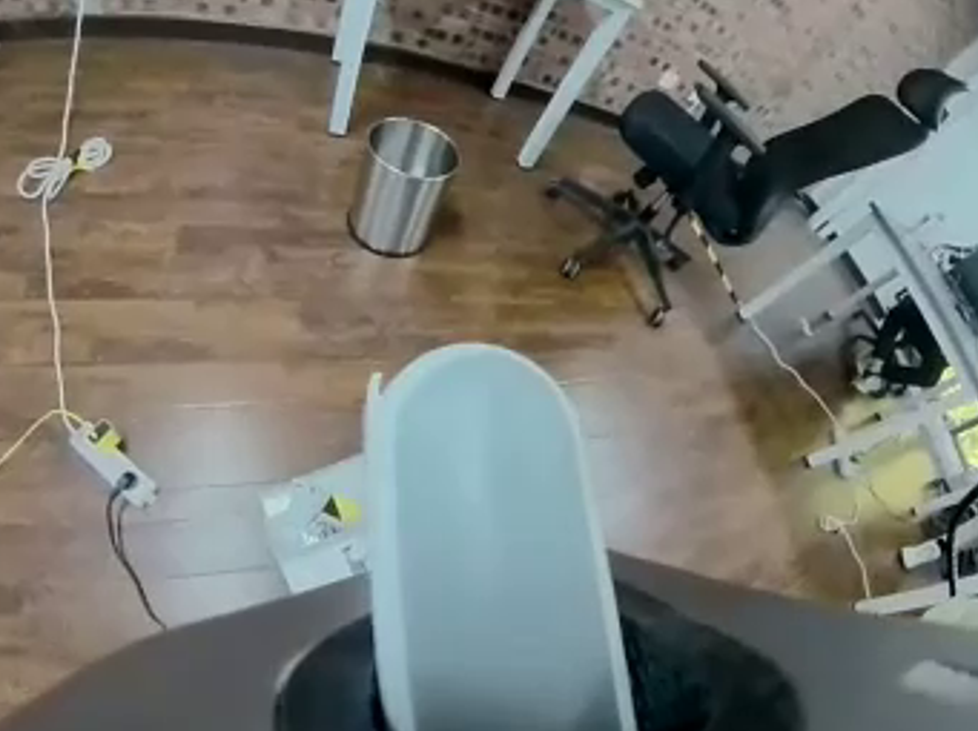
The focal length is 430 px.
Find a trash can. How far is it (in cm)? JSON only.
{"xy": [408, 184], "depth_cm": 96.8}
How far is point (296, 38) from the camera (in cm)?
140.8
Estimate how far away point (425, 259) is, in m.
1.210
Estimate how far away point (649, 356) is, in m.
1.420
